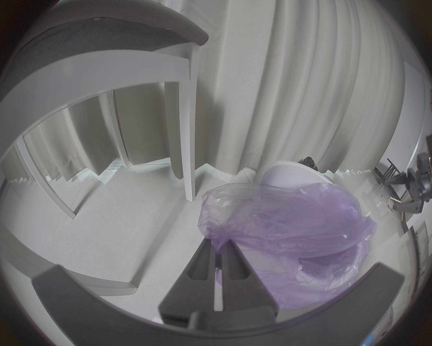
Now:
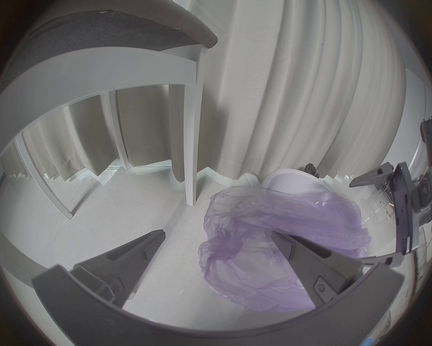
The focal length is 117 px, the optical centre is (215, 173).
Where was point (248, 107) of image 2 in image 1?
[244, 102]
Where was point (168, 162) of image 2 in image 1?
[167, 160]
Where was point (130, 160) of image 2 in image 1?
[130, 159]
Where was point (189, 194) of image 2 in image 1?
[188, 189]
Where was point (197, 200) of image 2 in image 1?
[197, 195]
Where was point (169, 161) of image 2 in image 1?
[168, 158]
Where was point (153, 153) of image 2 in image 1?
[152, 151]
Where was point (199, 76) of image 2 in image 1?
[192, 74]
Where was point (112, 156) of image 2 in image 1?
[113, 156]
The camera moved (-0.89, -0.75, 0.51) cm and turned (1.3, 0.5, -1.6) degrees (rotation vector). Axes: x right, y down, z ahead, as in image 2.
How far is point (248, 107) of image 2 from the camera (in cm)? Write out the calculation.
Same point in image 1: (244, 102)
Lens distortion: too large to triangulate
Depth by eye ≈ 31.9 cm
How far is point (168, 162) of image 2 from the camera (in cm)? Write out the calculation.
Same point in image 1: (167, 160)
Lens distortion: small
Corrected for the turn = (167, 160) rotated by (-1.3, -0.5, 1.6) degrees = (166, 161)
Shift in x = 166 - 168 = -2 px, too small to triangulate
Depth by eye ≈ 54.1 cm
